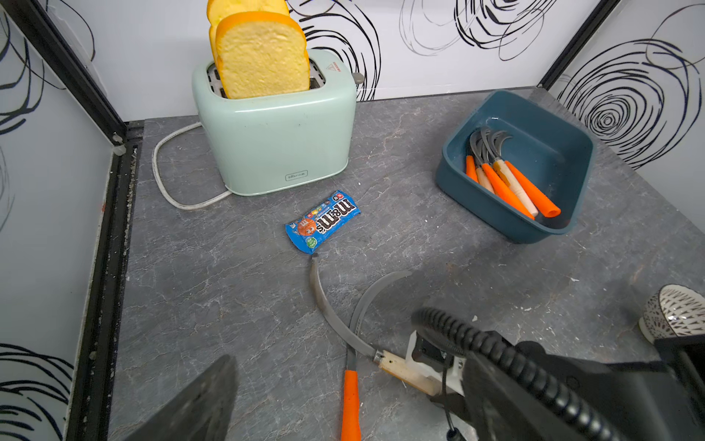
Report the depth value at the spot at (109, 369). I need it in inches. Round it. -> 12
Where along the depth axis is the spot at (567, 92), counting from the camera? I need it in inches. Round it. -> 31
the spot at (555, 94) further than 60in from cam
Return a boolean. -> False
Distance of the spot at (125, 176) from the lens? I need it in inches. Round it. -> 18
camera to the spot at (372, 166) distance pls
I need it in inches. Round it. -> 20
